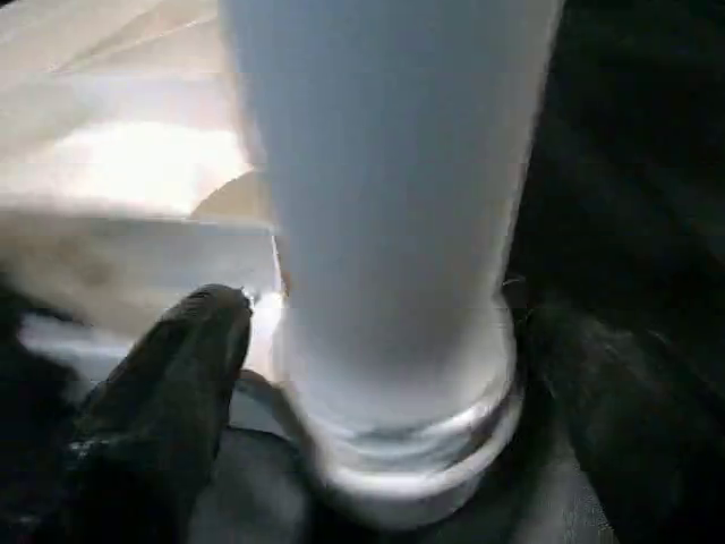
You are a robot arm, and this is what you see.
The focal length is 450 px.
Between pixel (641, 85) and pixel (717, 169), the lens is nearest to pixel (717, 169).
Pixel (681, 111) lies at roughly 26 cm from the camera.
The estimated distance from pixel (717, 169) to pixel (641, 85) is 10 cm.
